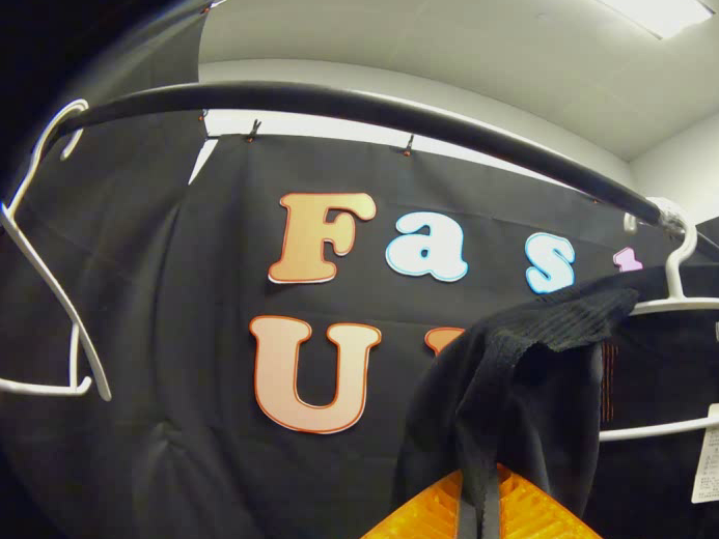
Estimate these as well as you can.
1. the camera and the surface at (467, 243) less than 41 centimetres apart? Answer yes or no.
no
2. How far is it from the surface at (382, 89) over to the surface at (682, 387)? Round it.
176 centimetres
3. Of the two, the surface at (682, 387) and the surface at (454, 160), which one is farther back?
the surface at (454, 160)
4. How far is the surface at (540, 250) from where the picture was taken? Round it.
76 centimetres
